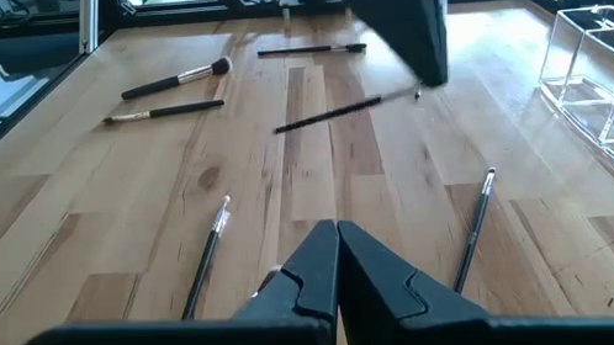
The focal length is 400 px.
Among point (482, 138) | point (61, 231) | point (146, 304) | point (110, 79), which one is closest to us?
point (146, 304)

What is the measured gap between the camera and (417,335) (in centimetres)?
5.4

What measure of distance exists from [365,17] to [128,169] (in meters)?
0.259

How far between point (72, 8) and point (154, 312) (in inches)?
26.85

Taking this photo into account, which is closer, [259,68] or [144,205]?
[144,205]

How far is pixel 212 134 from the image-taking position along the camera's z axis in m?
0.410

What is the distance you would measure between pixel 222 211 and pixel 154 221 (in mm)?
55

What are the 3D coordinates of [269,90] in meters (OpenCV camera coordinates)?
(-0.045, -0.098, 0.478)

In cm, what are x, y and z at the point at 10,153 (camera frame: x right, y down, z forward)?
(-30.8, -2.0, 41.0)

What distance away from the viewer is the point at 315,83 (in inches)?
19.09

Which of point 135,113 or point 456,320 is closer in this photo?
point 456,320

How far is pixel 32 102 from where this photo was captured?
0.495 m

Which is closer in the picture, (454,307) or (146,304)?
(454,307)

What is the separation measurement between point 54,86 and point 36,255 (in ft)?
1.065

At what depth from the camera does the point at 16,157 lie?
0.405 meters

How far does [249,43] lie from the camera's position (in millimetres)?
602

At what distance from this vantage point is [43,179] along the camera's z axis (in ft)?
1.218

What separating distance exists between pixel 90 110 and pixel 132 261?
267 mm

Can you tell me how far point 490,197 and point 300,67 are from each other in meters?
0.306

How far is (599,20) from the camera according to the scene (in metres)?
0.543

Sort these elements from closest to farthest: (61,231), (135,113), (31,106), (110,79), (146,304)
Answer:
(146,304) < (61,231) < (135,113) < (31,106) < (110,79)

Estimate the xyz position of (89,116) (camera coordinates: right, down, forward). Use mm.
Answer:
(-252, -65, 459)

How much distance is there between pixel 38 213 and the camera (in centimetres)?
33.4
